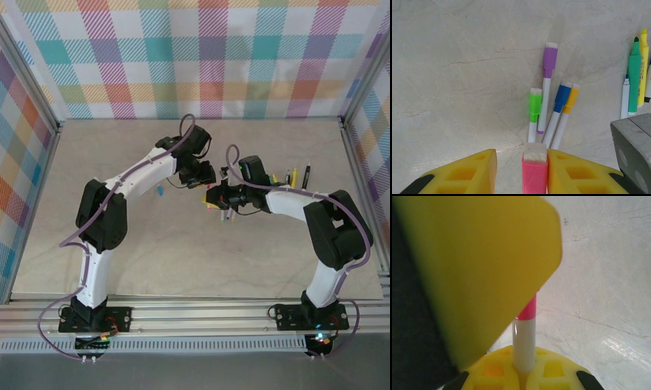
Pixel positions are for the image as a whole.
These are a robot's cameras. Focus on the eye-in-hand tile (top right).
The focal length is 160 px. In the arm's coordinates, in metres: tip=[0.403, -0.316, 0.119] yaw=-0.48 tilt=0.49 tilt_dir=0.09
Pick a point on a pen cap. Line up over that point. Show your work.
Pen cap: pixel (534, 169)
Going straight down, the gripper lands at: (520, 157)
Error right in the image ≈ 0.001 m
Error up in the image ≈ 0.002 m
Image right, in the arm's axes = (cos(yaw), sin(yaw)) = (cos(-0.48), sin(-0.48)) = (0.887, -0.462)
Image up, in the arm's axes = (-sin(yaw), cos(yaw)) = (0.462, 0.887)
Move = error right * image right + error up * image up = 0.001 * (0.887, -0.462) + 0.002 * (0.462, 0.887) = (0.002, 0.001) m
New position = tip + move = (0.403, -0.316) + (0.002, 0.001) = (0.405, -0.315) m
Distance to move = sqrt(0.002^2 + 0.001^2) = 0.002 m
Lined up before moving (within 0.02 m)? 0.002 < 0.02, so yes
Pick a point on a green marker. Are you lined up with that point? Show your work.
Green marker: pixel (634, 76)
Going straight down, the gripper lands at: (520, 157)
Error right in the image ≈ 0.232 m
Error up in the image ≈ 0.034 m
Image right, in the arm's axes = (cos(yaw), sin(yaw)) = (cos(-0.48), sin(-0.48)) = (0.887, -0.462)
Image up, in the arm's axes = (-sin(yaw), cos(yaw)) = (0.462, 0.887)
Move = error right * image right + error up * image up = 0.232 * (0.887, -0.462) + 0.034 * (0.462, 0.887) = (0.221, -0.077) m
New position = tip + move = (0.403, -0.316) + (0.221, -0.077) = (0.624, -0.393) m
Distance to move = sqrt(0.221^2 + (-0.077)^2) = 0.234 m
Lined up (within 0.02 m)? 0.234 >= 0.02, so no
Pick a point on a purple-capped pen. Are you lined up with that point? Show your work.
Purple-capped pen: pixel (545, 87)
Going straight down, the gripper lands at: (520, 157)
Error right in the image ≈ 0.072 m
Error up in the image ≈ 0.028 m
Image right, in the arm's axes = (cos(yaw), sin(yaw)) = (cos(-0.48), sin(-0.48)) = (0.887, -0.462)
Image up, in the arm's axes = (-sin(yaw), cos(yaw)) = (0.462, 0.887)
Move = error right * image right + error up * image up = 0.072 * (0.887, -0.462) + 0.028 * (0.462, 0.887) = (0.077, -0.008) m
New position = tip + move = (0.403, -0.316) + (0.077, -0.008) = (0.480, -0.324) m
Distance to move = sqrt(0.077^2 + (-0.008)^2) = 0.077 m
Lined up (within 0.02 m)? 0.077 >= 0.02, so no
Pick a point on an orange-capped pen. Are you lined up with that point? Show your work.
Orange-capped pen: pixel (566, 117)
Going straight down, the gripper lands at: (520, 157)
Error right in the image ≈ 0.105 m
Error up in the image ≈ -0.015 m (measured in the arm's xy plane; from this camera angle, the point appears above the landing spot)
Image right, in the arm's axes = (cos(yaw), sin(yaw)) = (cos(-0.48), sin(-0.48)) = (0.887, -0.462)
Image up, in the arm's axes = (-sin(yaw), cos(yaw)) = (0.462, 0.887)
Move = error right * image right + error up * image up = 0.105 * (0.887, -0.462) + (-0.015) * (0.462, 0.887) = (0.086, -0.062) m
New position = tip + move = (0.403, -0.316) + (0.086, -0.062) = (0.489, -0.378) m
Distance to move = sqrt(0.086^2 + (-0.062)^2) = 0.106 m
Lined up (within 0.02 m)? 0.106 >= 0.02, so no
